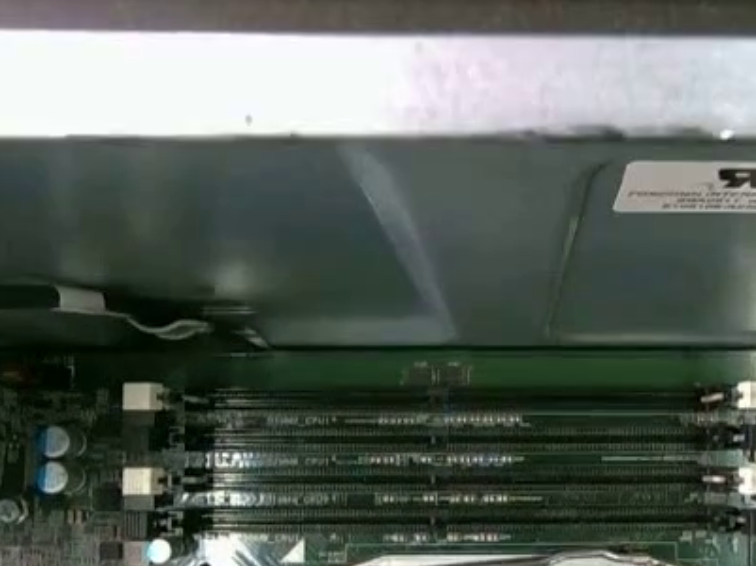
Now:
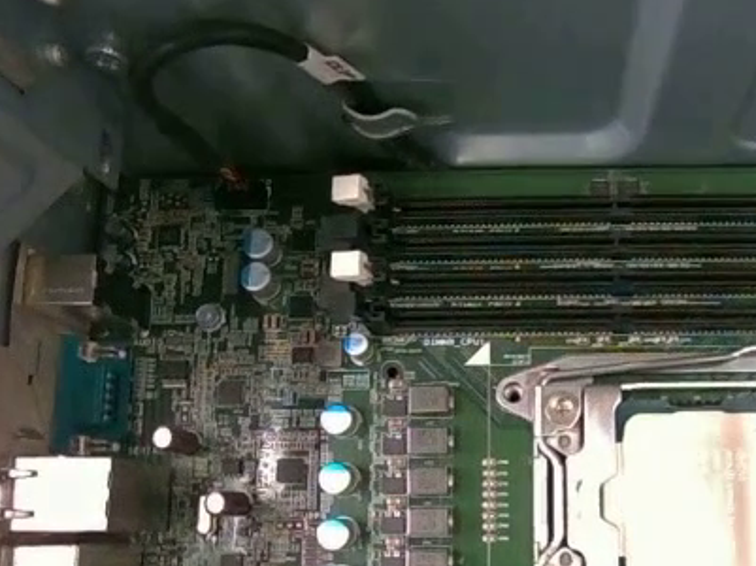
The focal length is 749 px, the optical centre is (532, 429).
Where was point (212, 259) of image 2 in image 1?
[12, 446]
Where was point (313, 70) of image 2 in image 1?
[71, 309]
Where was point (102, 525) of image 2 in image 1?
out of view
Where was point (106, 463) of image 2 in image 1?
out of view
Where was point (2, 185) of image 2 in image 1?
out of view
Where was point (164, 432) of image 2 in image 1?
out of view
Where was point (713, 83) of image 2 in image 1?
[511, 313]
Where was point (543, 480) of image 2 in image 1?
out of view
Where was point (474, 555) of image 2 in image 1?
out of view
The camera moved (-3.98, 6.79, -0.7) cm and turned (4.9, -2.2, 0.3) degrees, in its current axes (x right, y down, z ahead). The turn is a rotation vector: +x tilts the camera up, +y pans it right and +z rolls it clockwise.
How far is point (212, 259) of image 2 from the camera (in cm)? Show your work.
In image 1: (12, 446)
Lens distortion: small
Without the rotation = (12, 446) rotated by (-4.9, 2.2, -0.3) degrees = (51, 512)
Disparity in y = 512 - 259 = 253 px
Pixels from centre = 512 - 429 = 83 px
Depth = (focal length * move down - pixels from centre * move ahead) / disparity = (749 * 6.79 - 83 * (-0.7)) / 253 = (5085.71 - (-58.1)) / 253 = 5143.81 / 253 = 20.3 cm
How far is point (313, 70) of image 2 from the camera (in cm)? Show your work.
In image 1: (71, 309)
Lens distortion: small
Without the rotation = (71, 309) rotated by (-4.9, 2.2, -0.3) degrees = (114, 378)
Disparity in y = 378 - 70 = 308 px
Pixels from centre = 378 - 429 = -51 px
Depth = (focal length * move down - pixels from centre * move ahead) / disparity = (749 * 6.79 - (-51) * (-0.7)) / 308 = (5085.71 - 35.7) / 308 = 5050.01 / 308 = 16.4 cm
